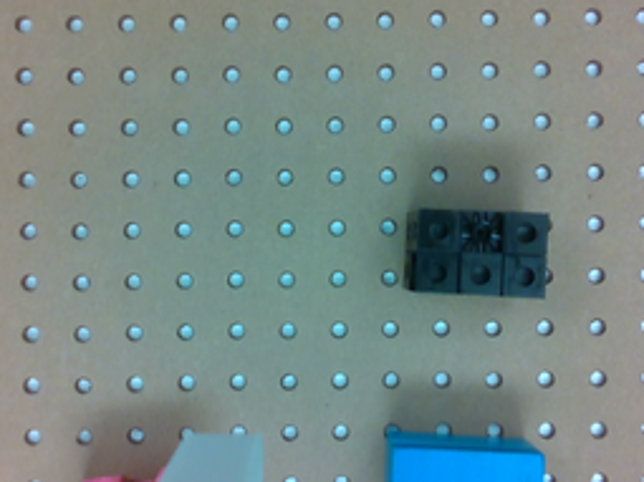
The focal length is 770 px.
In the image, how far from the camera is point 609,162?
38.9cm

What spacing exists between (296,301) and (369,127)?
94 mm

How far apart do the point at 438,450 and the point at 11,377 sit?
8.25 inches

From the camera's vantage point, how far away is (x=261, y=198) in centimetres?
38.3

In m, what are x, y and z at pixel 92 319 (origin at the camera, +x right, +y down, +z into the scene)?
(-0.114, 0.039, 0.380)

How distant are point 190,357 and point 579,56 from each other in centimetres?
24.2

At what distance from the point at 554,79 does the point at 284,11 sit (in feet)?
0.450

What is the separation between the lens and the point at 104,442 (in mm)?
380

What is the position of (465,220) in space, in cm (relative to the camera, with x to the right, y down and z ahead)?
(6.4, -0.9, 35.0)

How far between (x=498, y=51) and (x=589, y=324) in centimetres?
14.2

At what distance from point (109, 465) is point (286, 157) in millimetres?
176

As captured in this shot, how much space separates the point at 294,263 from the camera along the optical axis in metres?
0.383

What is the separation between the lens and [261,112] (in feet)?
1.259

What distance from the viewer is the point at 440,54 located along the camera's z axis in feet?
1.269

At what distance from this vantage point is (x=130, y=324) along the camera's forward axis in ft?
1.249

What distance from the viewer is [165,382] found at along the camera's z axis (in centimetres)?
38.1

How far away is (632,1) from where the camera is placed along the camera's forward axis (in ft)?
1.282

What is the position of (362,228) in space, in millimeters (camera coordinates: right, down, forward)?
(20, -6, 384)
